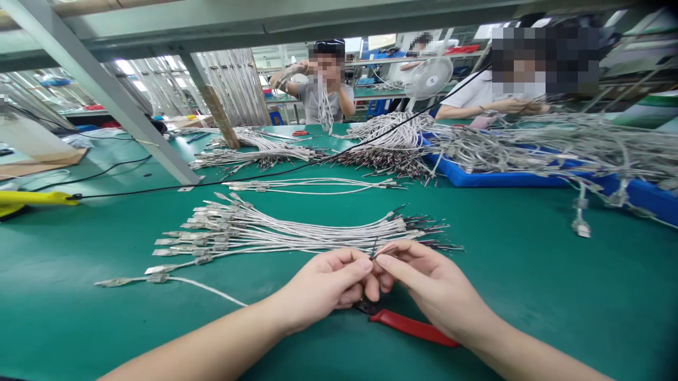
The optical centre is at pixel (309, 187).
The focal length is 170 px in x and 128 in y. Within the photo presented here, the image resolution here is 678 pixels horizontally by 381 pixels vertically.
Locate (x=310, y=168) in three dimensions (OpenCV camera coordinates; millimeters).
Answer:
(2, -84, 562)

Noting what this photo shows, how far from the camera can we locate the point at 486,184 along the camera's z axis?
0.434 meters

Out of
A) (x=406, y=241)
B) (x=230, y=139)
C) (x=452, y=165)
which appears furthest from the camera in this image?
(x=230, y=139)

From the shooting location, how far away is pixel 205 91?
0.578m

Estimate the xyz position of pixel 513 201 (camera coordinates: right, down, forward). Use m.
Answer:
(0.562, 0.053, 0.455)

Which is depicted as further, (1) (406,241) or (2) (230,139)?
(2) (230,139)

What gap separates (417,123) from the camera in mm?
662

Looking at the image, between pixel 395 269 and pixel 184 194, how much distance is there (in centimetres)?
57.4

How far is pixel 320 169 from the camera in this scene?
55.8 cm

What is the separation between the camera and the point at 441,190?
45.6cm

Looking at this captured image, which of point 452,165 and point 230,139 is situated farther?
point 230,139

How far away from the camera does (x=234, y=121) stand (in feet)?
6.536

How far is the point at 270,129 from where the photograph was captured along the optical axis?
2137 mm

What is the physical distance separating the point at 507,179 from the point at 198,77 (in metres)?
0.994

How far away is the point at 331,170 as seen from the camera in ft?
1.776

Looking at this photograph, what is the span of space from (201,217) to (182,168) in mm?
237

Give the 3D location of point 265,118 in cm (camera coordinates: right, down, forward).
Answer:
(-51.2, -106.6, 190.7)

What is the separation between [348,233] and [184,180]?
1.724 ft

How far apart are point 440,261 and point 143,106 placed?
9.351ft

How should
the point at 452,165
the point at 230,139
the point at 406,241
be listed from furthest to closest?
the point at 230,139
the point at 452,165
the point at 406,241

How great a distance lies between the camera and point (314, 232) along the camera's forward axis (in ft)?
1.092

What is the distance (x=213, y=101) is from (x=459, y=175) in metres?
0.864
